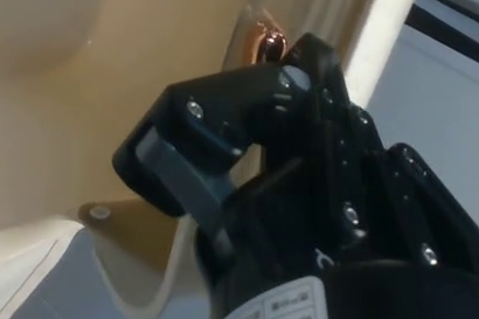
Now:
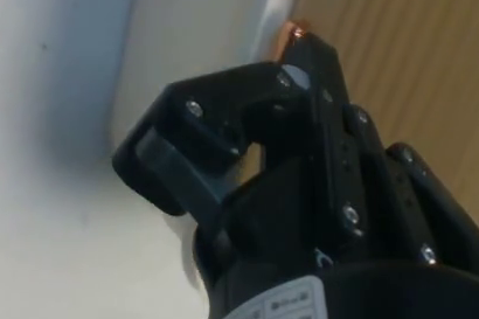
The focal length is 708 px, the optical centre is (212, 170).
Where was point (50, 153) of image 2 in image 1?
out of view
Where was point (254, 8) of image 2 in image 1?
out of view
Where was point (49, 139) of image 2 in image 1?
out of view
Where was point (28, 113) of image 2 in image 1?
out of view
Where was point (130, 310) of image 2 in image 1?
out of view
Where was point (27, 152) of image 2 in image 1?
out of view
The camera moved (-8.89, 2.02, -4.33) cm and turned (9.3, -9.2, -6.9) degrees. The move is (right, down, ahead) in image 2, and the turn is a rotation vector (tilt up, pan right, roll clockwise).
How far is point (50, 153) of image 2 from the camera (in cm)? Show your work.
Match in image 1: out of view, so can't triangulate
Depth by eye ≈ 46.7 cm
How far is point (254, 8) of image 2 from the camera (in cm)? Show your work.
Match in image 1: out of view, so can't triangulate
Depth by eye ≈ 32.1 cm
